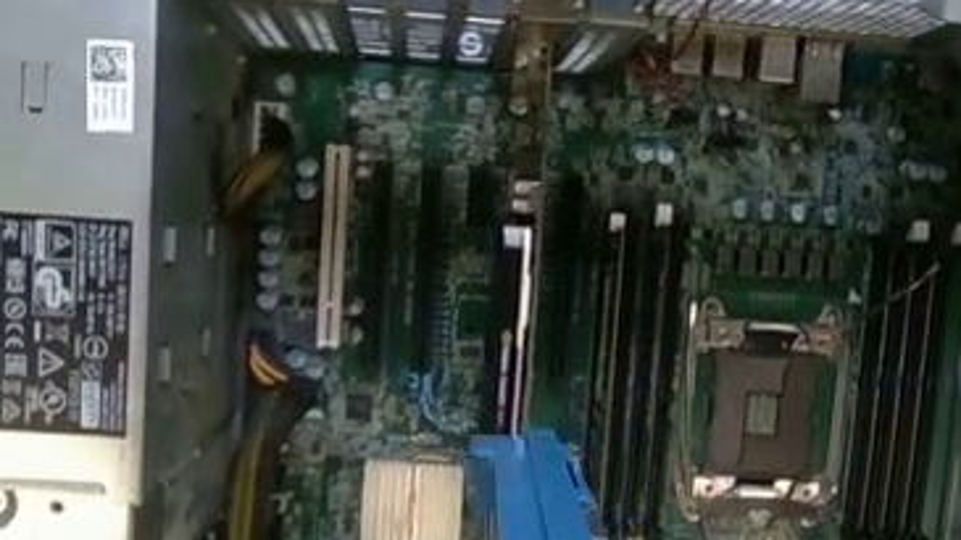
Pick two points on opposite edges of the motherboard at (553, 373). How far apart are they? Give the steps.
True size ≈ 31.0 cm
Endpoints: (261, 353), (944, 400)
Size in the image = √((944 - 261)² + (400 - 353)²) = 685 px
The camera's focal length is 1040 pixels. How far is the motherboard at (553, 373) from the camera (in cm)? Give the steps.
Depth = focal length × true size / size in the image = 1040 × 31.0 / 685 = 47.1 cm
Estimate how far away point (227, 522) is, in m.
0.387
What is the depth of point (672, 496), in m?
0.478
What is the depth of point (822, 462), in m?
0.480
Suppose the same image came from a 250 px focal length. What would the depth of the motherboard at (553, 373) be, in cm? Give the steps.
Depth = focal length × true size / size in the image = 250 × 31.0 / 685 = 11.3 cm
